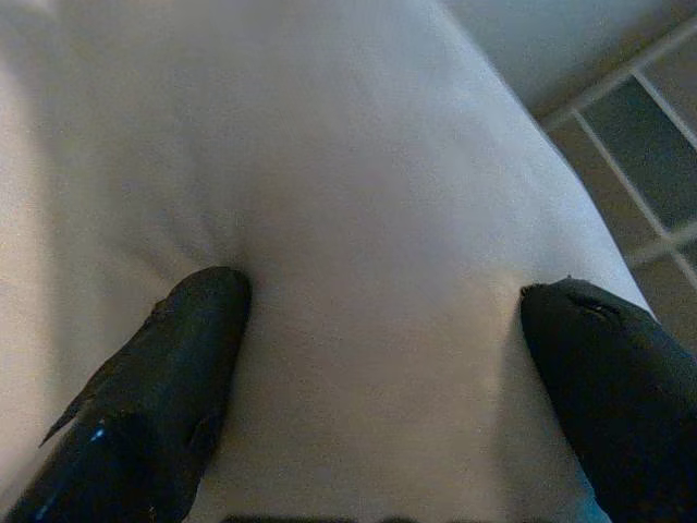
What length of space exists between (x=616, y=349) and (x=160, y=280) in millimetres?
94

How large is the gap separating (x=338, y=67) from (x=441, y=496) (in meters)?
0.099

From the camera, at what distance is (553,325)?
3.40 inches

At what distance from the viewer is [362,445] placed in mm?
89

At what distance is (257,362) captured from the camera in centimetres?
8.8

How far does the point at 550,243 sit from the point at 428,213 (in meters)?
0.030

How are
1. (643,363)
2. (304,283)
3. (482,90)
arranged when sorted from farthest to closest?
(482,90)
(304,283)
(643,363)

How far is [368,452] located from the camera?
0.089 metres

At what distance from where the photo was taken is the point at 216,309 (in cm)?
8.2

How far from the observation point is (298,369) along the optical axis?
88 mm

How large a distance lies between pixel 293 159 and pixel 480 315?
58 mm

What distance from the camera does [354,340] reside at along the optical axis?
0.314ft

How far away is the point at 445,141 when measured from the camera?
0.354 ft

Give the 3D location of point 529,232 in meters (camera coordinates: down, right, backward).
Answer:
(-0.007, 0.042, -0.104)

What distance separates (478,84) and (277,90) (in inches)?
2.29

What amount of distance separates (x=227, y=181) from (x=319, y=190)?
0.082 feet

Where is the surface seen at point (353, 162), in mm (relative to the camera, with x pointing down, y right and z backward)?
(-25, 0, -110)

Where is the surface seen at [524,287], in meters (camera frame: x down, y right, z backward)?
(0.005, 0.037, -0.096)

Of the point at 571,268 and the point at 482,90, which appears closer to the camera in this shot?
the point at 571,268

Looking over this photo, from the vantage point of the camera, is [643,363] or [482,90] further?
[482,90]

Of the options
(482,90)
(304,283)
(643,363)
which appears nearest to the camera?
(643,363)

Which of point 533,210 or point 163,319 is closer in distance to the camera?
point 163,319

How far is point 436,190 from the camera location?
0.335 feet
